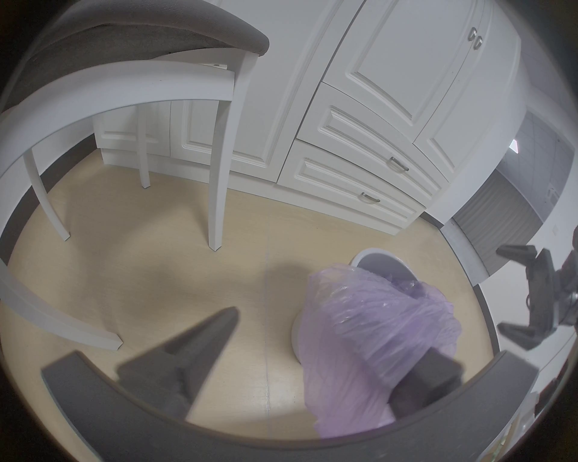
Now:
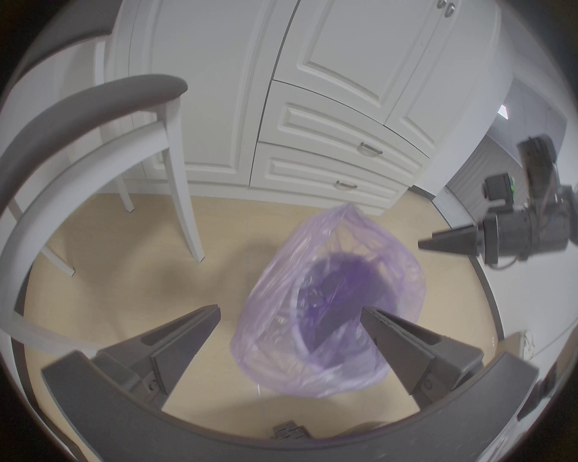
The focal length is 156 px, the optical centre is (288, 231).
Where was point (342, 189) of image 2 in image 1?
[365, 202]
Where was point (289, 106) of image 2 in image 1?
[332, 110]
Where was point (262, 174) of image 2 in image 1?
[291, 173]
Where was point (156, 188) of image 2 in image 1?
[178, 169]
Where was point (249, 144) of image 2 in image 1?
[286, 140]
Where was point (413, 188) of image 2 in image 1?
[424, 214]
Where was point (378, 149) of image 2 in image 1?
[405, 166]
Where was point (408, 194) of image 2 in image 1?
[420, 219]
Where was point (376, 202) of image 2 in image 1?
[394, 221]
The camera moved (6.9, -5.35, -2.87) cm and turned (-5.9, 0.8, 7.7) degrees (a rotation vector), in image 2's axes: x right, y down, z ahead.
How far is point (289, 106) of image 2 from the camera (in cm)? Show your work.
Match in image 1: (332, 110)
Lens distortion: too large to triangulate
Estimated depth ≈ 36.6 cm
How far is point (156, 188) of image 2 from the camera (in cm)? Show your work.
Match in image 1: (178, 169)
Lens distortion: too large to triangulate
Estimated depth ≈ 49.4 cm
